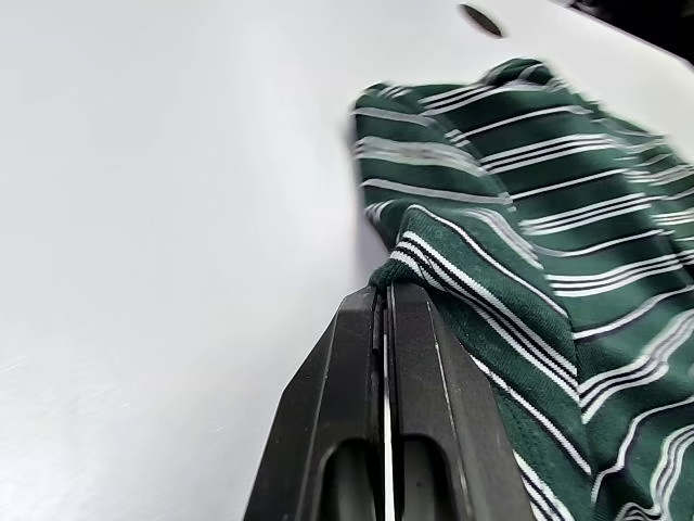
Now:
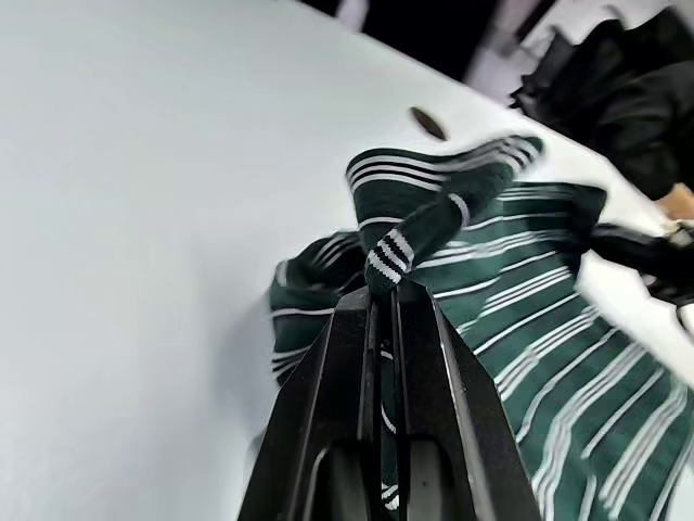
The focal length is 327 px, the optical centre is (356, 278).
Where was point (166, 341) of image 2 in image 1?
[235, 248]
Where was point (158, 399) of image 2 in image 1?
[236, 298]
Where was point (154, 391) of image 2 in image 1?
[231, 291]
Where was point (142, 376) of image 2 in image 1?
[219, 278]
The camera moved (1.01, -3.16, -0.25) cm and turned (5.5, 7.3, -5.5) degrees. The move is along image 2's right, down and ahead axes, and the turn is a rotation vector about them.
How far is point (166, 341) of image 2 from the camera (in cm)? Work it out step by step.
In image 1: (235, 248)
Lens distortion: small
With the camera's turn undone = (235, 248) rotated by (-5.5, -7.3, 5.5) degrees = (188, 265)
Disparity in y = 265 - 341 = -76 px
Pixels from centre = 265 - 278 = -13 px
Depth = (focal length × move down - pixels from centre × move ahead) / disparity = (327 × (-3.16) - (-13) × (-0.25)) / (-76) = (-1033.32 - 3.25) / (-76) = -1036.57 / (-76) = 13.6 cm
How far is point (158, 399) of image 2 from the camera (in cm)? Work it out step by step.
In image 1: (236, 298)
Lens distortion: small
With the camera's turn undone = (236, 298) rotated by (-5.5, -7.3, 5.5) degrees = (182, 317)
Disparity in y = 317 - 399 = -82 px
Pixels from centre = 317 - 278 = 39 px
Depth = (focal length × move down - pixels from centre × move ahead) / disparity = (327 × (-3.16) - 39 × (-0.25)) / (-82) = (-1033.32 - (-9.75)) / (-82) = -1023.57 / (-82) = 12.5 cm
